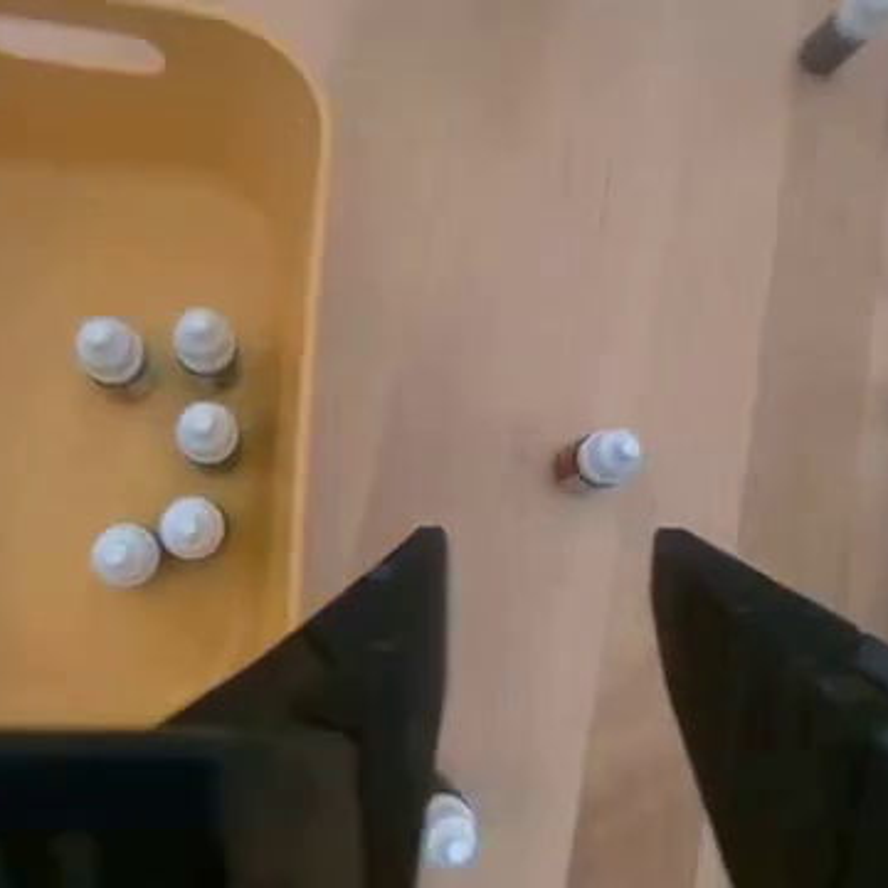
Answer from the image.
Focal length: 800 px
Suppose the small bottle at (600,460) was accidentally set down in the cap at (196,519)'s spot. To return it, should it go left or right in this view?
right
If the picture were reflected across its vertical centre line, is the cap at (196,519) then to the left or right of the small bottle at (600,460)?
right
